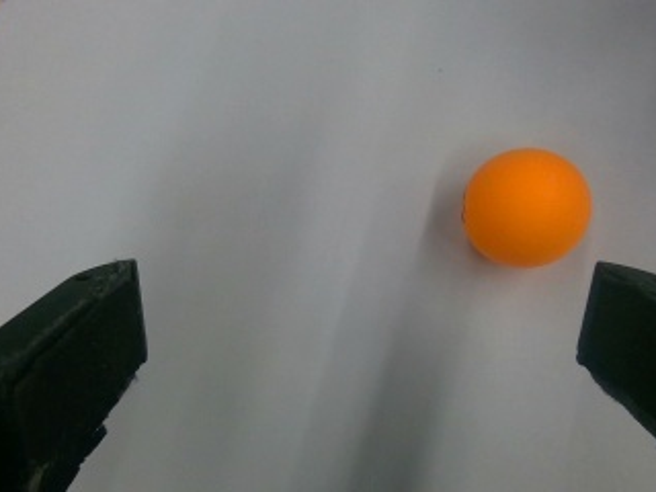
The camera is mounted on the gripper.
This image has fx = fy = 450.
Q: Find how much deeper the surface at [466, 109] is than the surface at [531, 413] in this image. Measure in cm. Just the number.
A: 3.1
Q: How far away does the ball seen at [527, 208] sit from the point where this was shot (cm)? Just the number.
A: 13.5
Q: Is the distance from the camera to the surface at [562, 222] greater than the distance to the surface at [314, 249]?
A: no
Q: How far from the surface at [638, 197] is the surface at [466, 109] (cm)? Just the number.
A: 7.3
